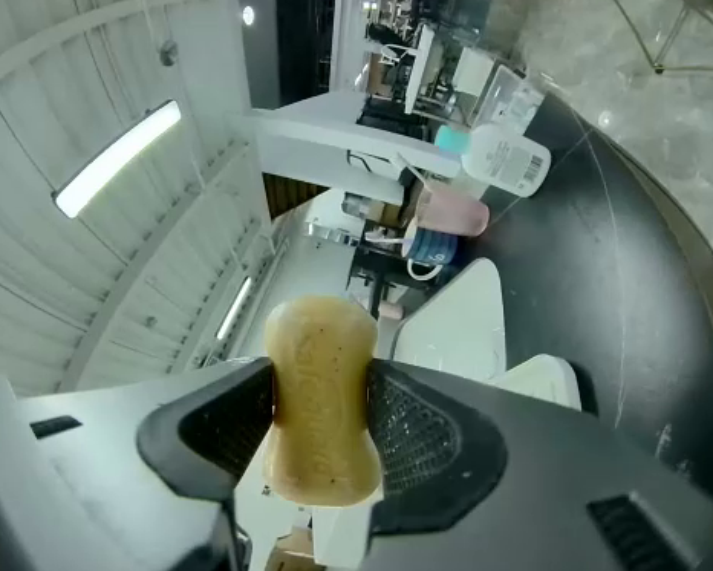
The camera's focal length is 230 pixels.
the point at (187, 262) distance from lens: 7.9 ft
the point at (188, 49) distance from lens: 3.5 ft
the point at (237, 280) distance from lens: 11.7 ft
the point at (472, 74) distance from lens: 4.0 ft
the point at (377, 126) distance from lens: 8.5 ft
